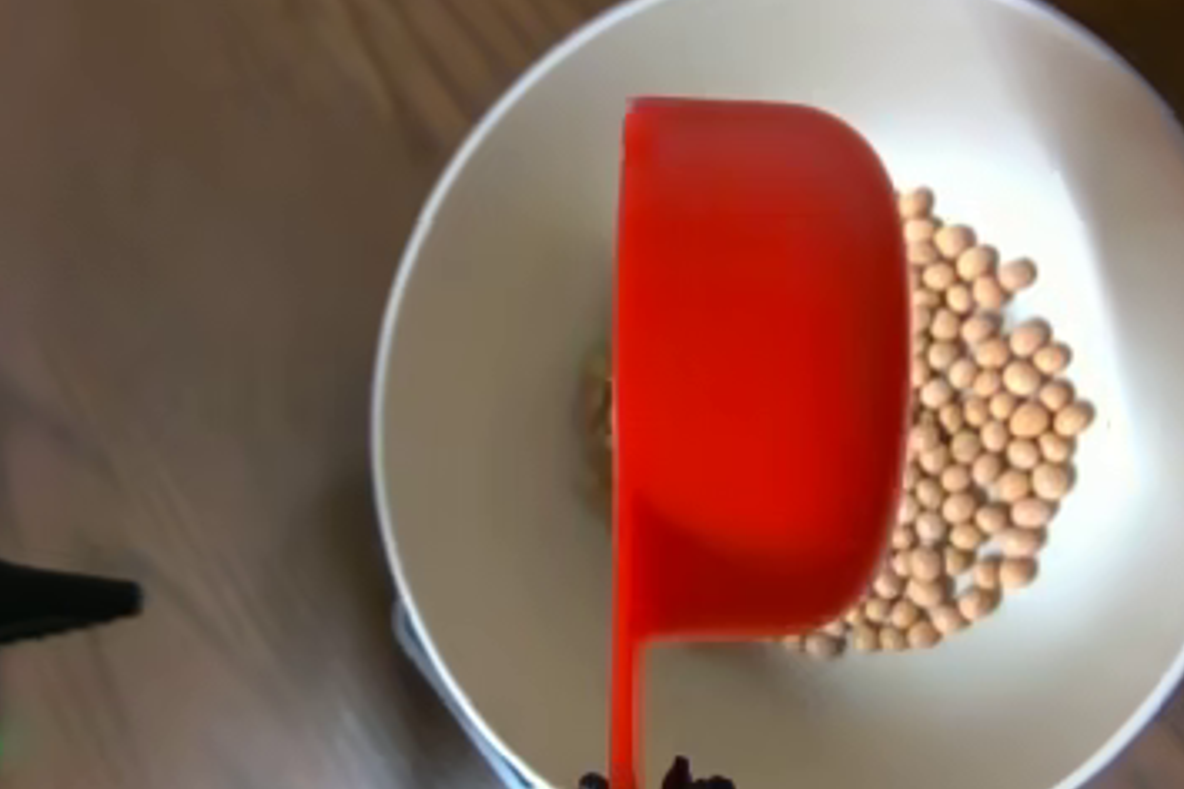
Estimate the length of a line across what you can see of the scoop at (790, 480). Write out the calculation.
True size: about 2.6 cm
Edges: (615, 479), (896, 481)
Size in the image = sqrt((896 - 615)^2 + (481 - 479)^2) = 281 px
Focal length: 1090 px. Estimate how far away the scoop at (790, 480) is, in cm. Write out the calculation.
Distance = focal length * true size / size in the image = 1090 * 2.6 / 281 = 10.1 cm
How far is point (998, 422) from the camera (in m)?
0.23
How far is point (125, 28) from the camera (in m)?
0.42
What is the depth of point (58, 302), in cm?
44.0
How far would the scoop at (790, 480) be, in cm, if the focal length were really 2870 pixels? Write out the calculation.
Distance = focal length * true size / size in the image = 2870 * 2.6 / 281 = 26.6 cm
